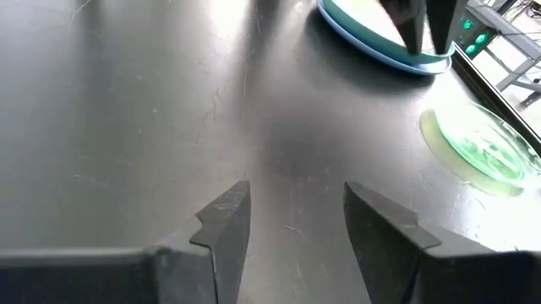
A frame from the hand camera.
what depth is point [373, 163] at
(Unit: centimeters) Tell me briefly. Answer: Roughly 26.8 centimeters.
what depth is point [172, 179] at
(Unit: centimeters) Tell me briefly. Answer: Roughly 19.2 centimeters.
what depth is point [452, 151] at
(Unit: centimeters) Tell me briefly. Answer: Roughly 32.7 centimeters.
what depth is point [281, 137] at
(Unit: centimeters) Tell me briefly. Answer: Roughly 25.0 centimeters.
what depth is the blue plate at pixel [382, 46] at
(Unit: centimeters) Tell me briefly. Answer: Roughly 39.6 centimeters.
